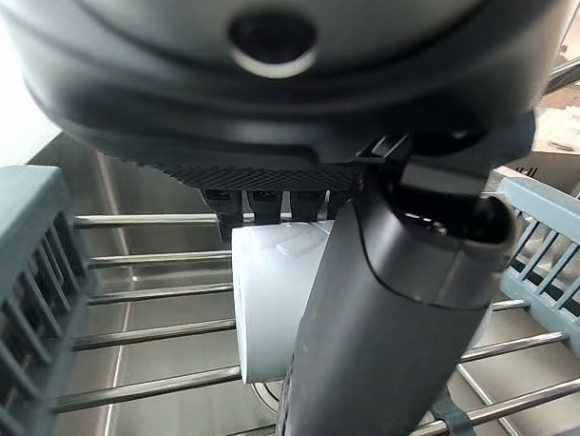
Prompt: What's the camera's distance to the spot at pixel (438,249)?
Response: roughly 6.0 cm

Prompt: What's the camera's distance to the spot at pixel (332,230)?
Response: roughly 8.3 cm

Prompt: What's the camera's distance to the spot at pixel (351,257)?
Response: roughly 7.2 cm

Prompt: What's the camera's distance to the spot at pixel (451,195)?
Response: roughly 6.7 cm

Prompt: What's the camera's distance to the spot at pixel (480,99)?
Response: roughly 5.3 cm

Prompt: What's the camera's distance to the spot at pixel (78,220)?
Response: roughly 16.6 cm

